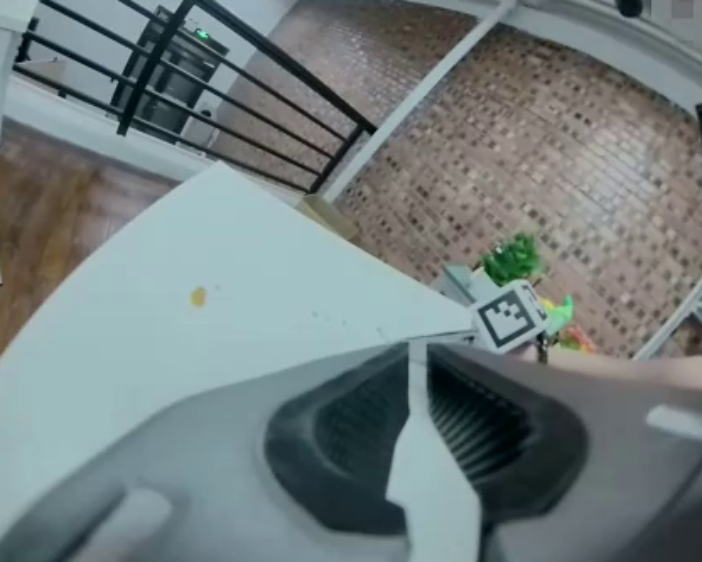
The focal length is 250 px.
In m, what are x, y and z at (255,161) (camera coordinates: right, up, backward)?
(-1.335, 1.530, -3.152)

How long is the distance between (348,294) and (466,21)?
248.4 cm

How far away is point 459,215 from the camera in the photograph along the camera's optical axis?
140.2cm

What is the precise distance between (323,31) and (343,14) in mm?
387

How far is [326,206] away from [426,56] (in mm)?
1542

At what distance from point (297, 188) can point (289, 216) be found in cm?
161.3

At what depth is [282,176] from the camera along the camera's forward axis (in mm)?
2667

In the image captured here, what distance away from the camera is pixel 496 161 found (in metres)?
1.229

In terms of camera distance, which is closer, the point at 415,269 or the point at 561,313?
the point at 561,313

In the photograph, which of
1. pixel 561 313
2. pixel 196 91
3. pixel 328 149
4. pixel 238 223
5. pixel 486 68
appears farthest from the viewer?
pixel 196 91

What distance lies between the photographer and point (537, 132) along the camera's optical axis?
3.446 ft

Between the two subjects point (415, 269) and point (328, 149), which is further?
point (328, 149)

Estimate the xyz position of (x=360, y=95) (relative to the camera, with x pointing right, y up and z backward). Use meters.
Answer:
(0.021, 1.714, -1.984)

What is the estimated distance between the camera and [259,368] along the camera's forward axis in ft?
0.760

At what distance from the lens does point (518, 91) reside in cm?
108.7

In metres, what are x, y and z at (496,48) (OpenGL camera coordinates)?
(1.002, 1.655, -1.135)

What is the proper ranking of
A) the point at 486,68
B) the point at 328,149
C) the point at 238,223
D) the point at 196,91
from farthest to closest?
1. the point at 196,91
2. the point at 328,149
3. the point at 486,68
4. the point at 238,223

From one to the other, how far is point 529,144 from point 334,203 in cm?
153.5

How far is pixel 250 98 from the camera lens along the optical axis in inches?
146.40

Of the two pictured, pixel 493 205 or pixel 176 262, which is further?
pixel 493 205

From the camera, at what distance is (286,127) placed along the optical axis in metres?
2.760

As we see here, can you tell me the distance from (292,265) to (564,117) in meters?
1.661

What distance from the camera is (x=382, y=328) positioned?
0.391 meters
